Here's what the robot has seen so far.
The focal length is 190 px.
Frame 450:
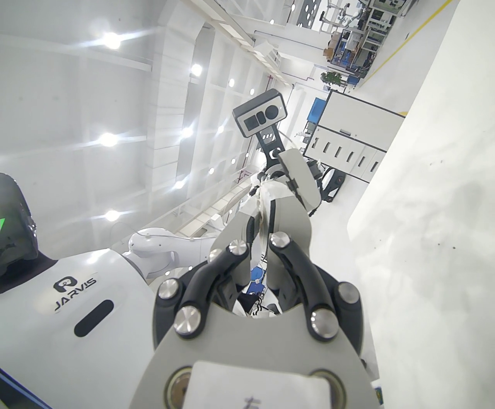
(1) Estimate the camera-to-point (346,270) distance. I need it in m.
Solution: approximately 2.19 m
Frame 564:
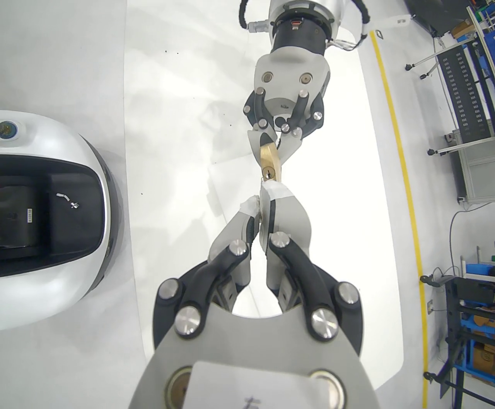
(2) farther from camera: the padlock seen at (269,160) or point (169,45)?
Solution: point (169,45)
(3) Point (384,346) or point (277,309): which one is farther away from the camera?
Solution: point (384,346)
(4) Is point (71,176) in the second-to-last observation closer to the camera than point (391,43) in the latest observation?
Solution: no
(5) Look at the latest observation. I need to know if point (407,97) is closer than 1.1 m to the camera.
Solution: no
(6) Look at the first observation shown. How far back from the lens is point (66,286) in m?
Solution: approximately 0.29 m
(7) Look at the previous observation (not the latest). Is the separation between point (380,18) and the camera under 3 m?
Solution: no
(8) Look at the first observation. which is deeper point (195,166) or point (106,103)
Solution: point (195,166)
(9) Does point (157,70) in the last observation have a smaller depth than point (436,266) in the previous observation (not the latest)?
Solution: no
